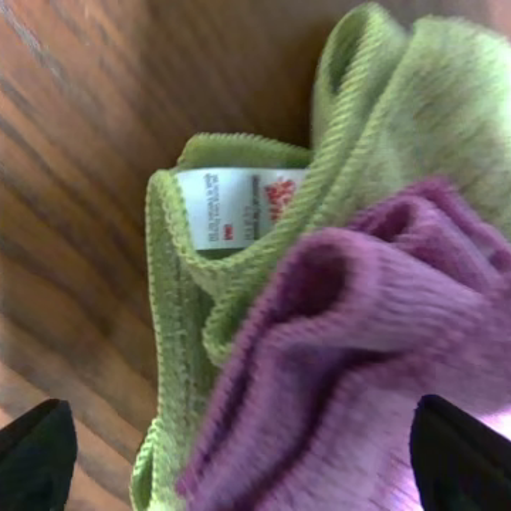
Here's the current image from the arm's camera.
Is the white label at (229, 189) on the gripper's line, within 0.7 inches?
no
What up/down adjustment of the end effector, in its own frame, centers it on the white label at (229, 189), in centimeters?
3.6 centimeters up
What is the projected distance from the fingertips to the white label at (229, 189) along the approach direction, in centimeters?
4.3 centimeters
